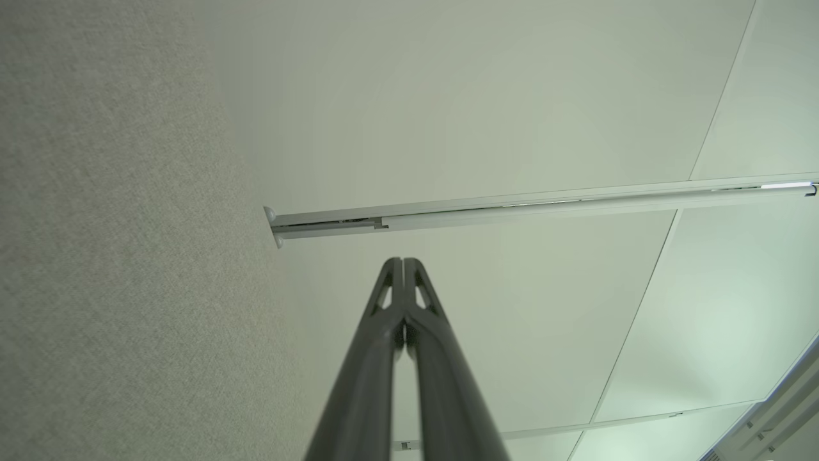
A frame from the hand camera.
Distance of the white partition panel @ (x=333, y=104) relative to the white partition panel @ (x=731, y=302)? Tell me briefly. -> Around 134.9 centimeters, point to point.
